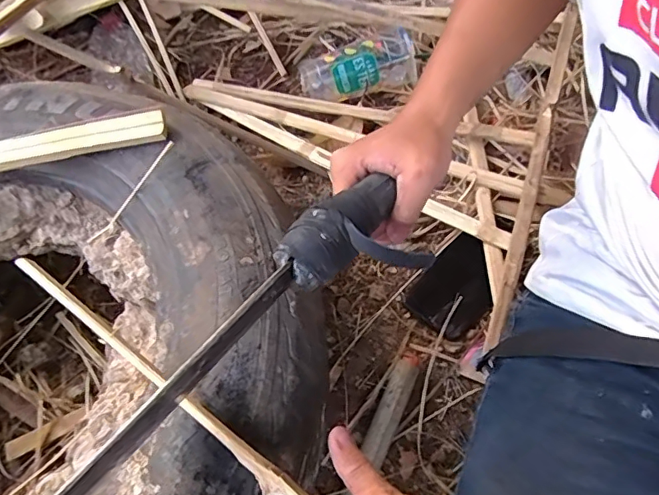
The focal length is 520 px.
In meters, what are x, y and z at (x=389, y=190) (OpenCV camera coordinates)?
(0.040, -0.038, 0.347)

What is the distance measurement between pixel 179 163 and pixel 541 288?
332 mm

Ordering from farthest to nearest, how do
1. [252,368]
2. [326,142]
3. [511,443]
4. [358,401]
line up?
[326,142]
[358,401]
[511,443]
[252,368]

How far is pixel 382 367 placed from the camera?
54.5 centimetres

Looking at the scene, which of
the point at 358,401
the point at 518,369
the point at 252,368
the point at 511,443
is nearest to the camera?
the point at 252,368

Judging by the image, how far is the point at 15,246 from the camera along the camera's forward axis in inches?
19.59

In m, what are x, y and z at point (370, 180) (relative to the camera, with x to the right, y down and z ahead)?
(0.027, -0.045, 0.348)

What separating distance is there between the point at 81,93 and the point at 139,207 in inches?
5.95

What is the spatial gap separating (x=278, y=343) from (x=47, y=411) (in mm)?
323

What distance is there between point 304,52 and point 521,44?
495mm

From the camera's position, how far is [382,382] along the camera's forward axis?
1.725 feet

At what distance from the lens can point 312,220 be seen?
311 millimetres

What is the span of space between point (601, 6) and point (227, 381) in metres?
0.304

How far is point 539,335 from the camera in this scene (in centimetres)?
43.1

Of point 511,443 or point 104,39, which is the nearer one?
point 511,443

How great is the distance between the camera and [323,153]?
2.141ft

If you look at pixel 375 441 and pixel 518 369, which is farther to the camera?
pixel 375 441

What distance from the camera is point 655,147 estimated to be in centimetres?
29.7

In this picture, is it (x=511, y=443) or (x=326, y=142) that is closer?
(x=511, y=443)

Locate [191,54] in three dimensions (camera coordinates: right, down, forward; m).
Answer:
(-0.222, -0.310, 0.841)

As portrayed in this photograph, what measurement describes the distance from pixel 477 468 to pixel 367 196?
0.216 m

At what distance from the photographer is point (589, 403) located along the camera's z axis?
36.3 centimetres

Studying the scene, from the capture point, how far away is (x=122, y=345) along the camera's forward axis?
325 mm
